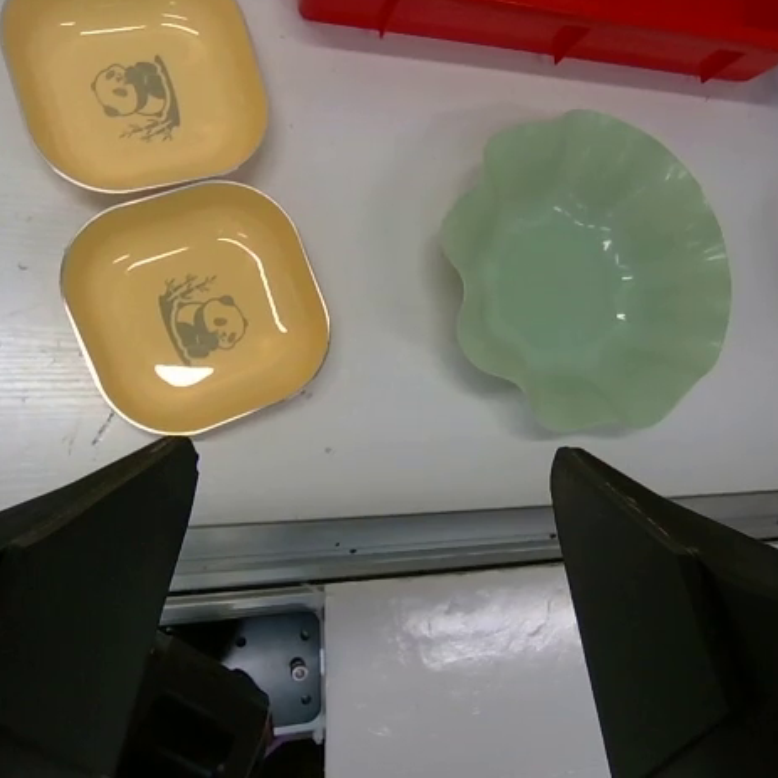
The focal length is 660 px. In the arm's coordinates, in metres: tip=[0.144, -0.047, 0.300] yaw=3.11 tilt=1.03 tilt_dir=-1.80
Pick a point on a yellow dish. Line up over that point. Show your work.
Yellow dish: at (200, 320)
Spot straight below the gripper: (248, 455)
Offset right in the image ≈ -0.034 m
Offset up in the image ≈ 0.086 m
Image right, in the arm's axes = (cos(yaw), sin(yaw)) = (cos(3.11), sin(3.11)) = (-1.000, 0.032)
Image up, in the arm's axes = (-sin(yaw), cos(yaw)) = (-0.032, -1.000)
Move = offset right × image right + offset up × image up = -0.034 × (-1.000, 0.032) + 0.086 × (-0.032, -1.000) = (0.031, -0.087) m
Goal = tip + move = (0.144, -0.047) + (0.031, -0.087) = (0.175, -0.134) m
Distance to move = √(0.031² + (-0.087)²) = 0.092 m
Lined up before moving (within 0.02 m)? 0.092 ≥ 0.02, so no
